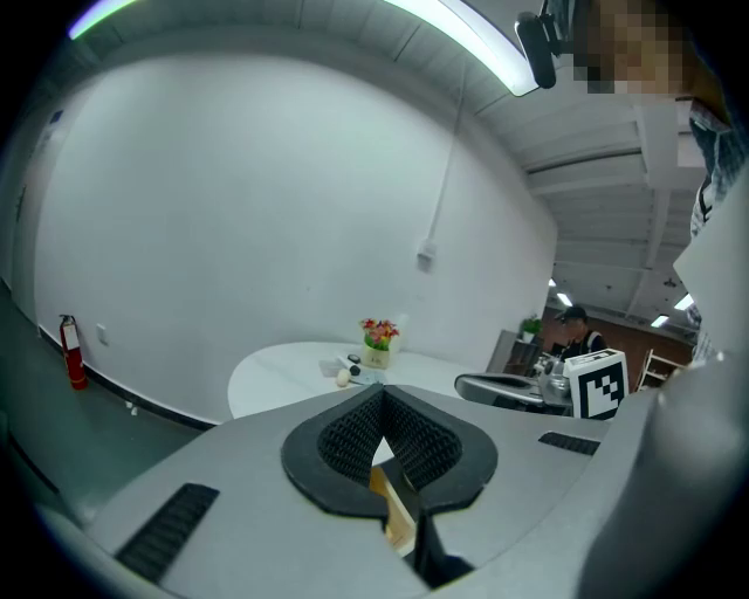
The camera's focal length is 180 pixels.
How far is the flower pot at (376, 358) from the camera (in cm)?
70.1
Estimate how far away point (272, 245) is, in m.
0.65
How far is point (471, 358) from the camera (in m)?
1.19
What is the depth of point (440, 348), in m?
1.06
